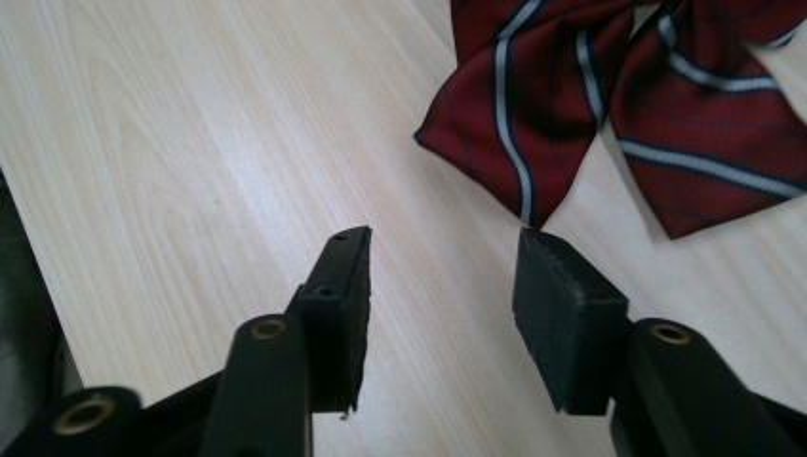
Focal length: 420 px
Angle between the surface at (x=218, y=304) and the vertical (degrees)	90
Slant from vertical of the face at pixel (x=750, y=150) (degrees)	89
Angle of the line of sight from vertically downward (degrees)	11
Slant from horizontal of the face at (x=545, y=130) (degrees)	36
